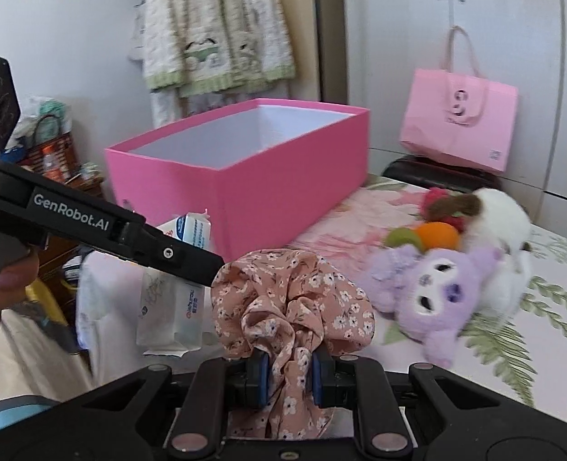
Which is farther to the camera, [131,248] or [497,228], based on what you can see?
[497,228]

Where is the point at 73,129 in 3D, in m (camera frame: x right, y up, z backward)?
(-0.936, 0.482, -1.266)

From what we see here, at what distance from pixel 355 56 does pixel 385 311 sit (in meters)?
1.00

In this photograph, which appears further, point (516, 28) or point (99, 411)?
point (516, 28)

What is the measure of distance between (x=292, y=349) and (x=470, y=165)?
888mm

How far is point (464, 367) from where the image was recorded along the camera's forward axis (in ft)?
0.66

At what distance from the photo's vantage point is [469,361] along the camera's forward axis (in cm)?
20.5

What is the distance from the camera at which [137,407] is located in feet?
0.20

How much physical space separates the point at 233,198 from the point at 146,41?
93.1 cm

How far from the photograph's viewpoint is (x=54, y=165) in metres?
1.00

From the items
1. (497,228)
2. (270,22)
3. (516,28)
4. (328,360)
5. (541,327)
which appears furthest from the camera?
(270,22)

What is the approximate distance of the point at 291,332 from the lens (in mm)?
117

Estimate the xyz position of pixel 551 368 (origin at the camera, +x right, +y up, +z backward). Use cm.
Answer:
(20.9, -9.9, -18.4)

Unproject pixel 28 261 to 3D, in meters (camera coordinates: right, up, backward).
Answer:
(-0.138, -0.012, -0.145)

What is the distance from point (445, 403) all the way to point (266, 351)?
0.07 meters

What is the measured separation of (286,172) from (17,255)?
23.3cm

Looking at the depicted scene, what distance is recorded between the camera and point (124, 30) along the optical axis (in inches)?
49.31

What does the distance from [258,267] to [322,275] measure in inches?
1.05

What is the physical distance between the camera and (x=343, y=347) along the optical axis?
130 millimetres

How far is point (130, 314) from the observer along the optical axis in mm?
269

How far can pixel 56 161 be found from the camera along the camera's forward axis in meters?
1.01

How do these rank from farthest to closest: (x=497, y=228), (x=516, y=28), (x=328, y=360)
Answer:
1. (x=516, y=28)
2. (x=497, y=228)
3. (x=328, y=360)

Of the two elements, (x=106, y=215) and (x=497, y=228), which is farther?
(x=497, y=228)
